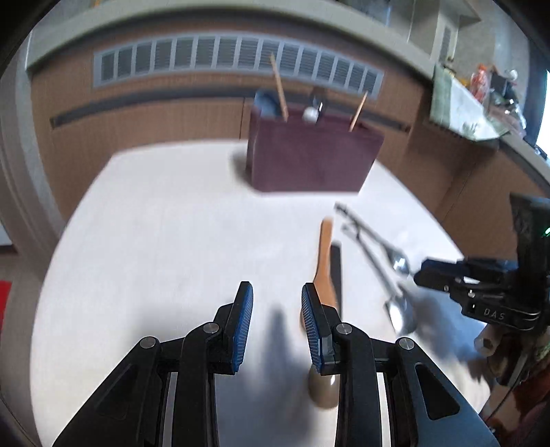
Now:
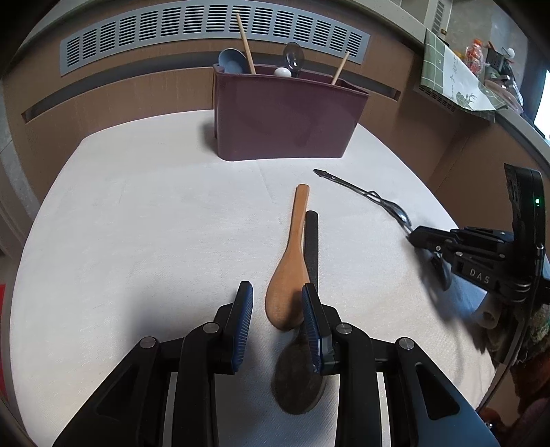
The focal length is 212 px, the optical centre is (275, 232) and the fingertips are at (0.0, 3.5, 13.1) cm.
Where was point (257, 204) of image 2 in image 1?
[289, 234]
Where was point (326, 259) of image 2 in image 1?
[348, 290]
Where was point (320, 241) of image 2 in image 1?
[342, 272]
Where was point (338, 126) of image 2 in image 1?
[358, 164]
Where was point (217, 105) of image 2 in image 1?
[253, 142]
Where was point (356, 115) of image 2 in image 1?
[374, 154]
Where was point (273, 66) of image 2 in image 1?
[302, 108]
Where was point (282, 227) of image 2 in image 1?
[311, 258]
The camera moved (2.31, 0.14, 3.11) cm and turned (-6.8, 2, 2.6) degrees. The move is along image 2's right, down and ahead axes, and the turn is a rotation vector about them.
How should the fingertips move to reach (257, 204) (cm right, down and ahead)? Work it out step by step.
Same point in image 1: (289, 234)
Lens distortion: small
With the camera's turn undone = (289, 234) rotated by (6.8, -2, -2.6) degrees = (281, 208)
Shift in x = 281 - 257 = 24 px
Pixels from centre = 281 - 275 = 6 px
Depth = (focal length · move right - pixels from centre · move ahead) / shift = (212 · 2.31 - 6 · 3.11) / 24 = (489.72 - 18.66) / 24 = 471.06 / 24 = 19.6 cm
Right of the camera = (x - centre x) · depth / focal length = (257 - 275) · 19.6 / 212 = -1.7 cm
Down from the camera = (y - centre y) · depth / focal length = (204 - 232) · 19.6 / 212 = -2.6 cm
Offset = (right, down, depth) - fingertips = (-1.7, -2.6, 19.6) - (0.0, 3.5, 13.1) = (-1.7, -6.1, 6.5) cm
Between the fingers? no
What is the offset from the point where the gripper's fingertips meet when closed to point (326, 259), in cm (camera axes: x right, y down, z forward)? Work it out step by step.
Same point in image 1: (348, 290)
Lens distortion: too large to triangulate
Depth ≈ 16.7 cm
Right of the camera = (x - centre x) · depth / focal length = (326 - 275) · 16.7 / 212 = 4.0 cm
Down from the camera = (y - centre y) · depth / focal length = (259 - 232) · 16.7 / 212 = 2.1 cm
Offset = (right, down, depth) - fingertips = (4.0, 2.1, 16.7) - (0.0, 3.5, 13.1) = (4.0, -1.4, 3.6) cm
Between the fingers? no
